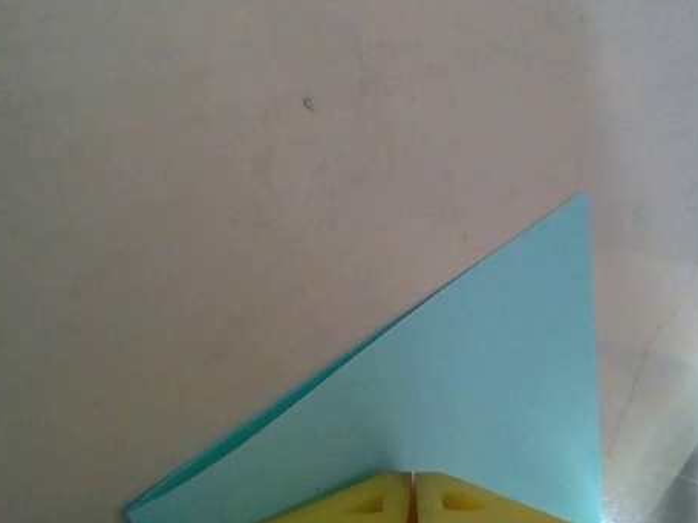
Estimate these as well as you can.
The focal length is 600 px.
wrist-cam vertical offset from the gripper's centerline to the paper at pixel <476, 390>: Up by 0.8 centimeters.
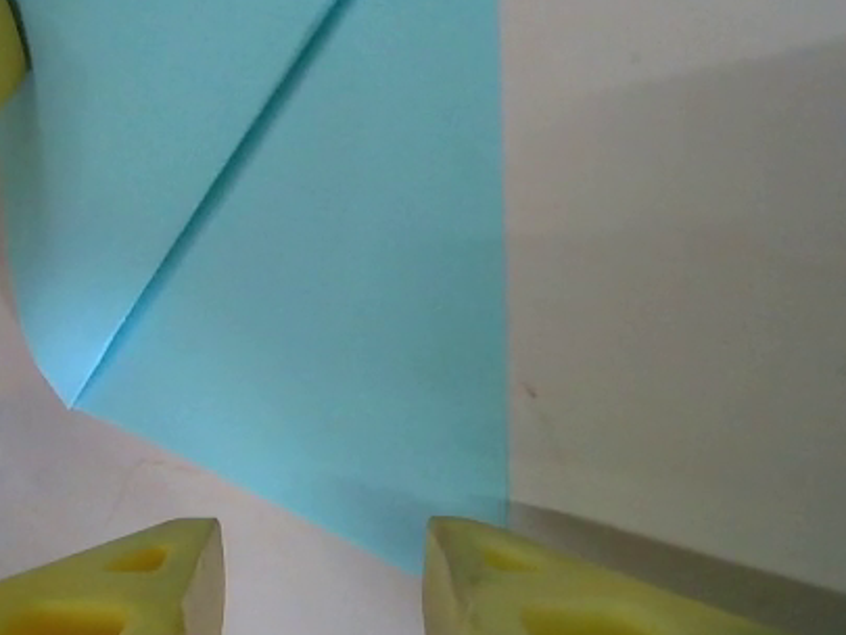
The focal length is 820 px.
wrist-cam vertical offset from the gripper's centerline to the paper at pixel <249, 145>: Up by 4.0 centimeters.
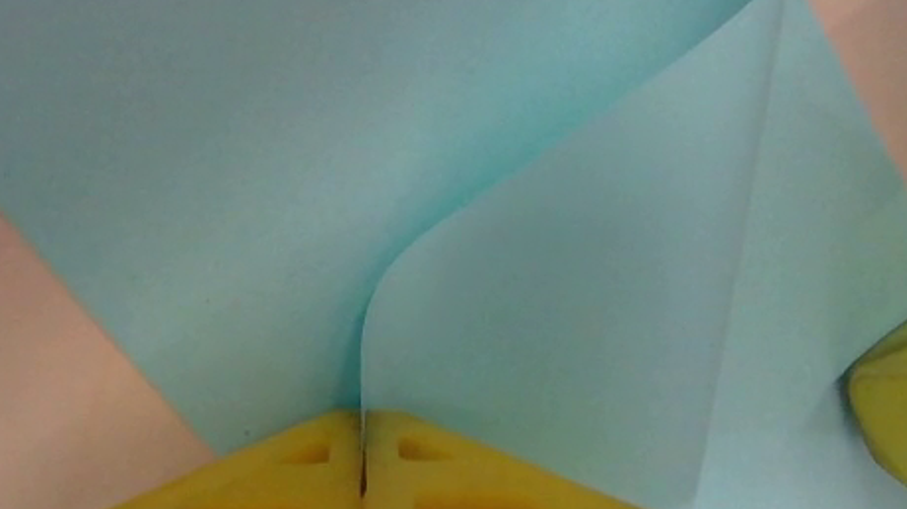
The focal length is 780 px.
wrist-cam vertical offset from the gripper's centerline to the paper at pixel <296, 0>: Up by 5.0 centimeters.
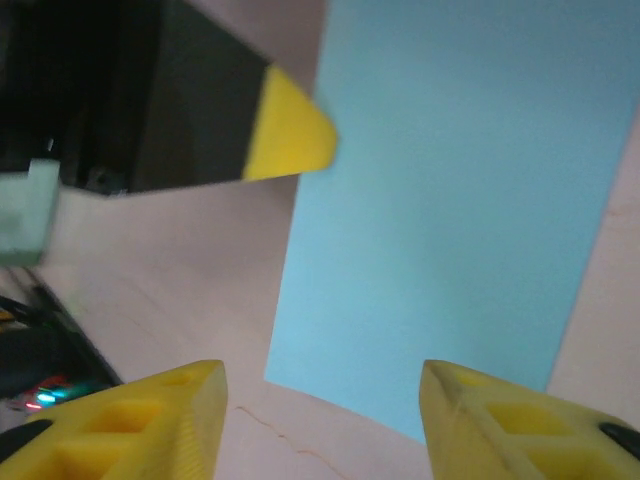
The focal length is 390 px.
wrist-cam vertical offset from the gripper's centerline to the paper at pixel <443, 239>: Up by 0.6 centimeters.
